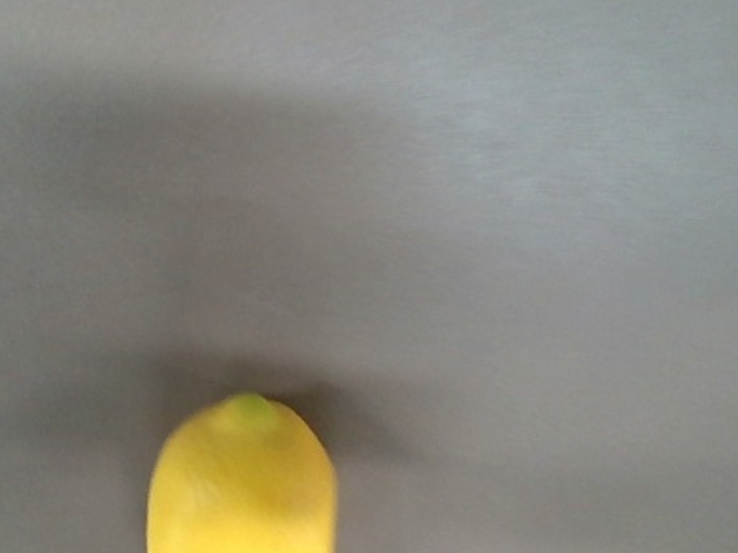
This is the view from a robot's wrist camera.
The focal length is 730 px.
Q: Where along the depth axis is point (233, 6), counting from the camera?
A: roughly 0.228 meters
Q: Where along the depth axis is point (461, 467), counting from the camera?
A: roughly 0.260 meters
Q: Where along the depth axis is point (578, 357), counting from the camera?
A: roughly 0.253 meters
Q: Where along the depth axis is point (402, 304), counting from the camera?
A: roughly 0.248 meters
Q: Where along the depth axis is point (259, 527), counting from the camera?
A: roughly 0.205 meters
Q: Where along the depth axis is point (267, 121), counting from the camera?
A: roughly 0.235 meters
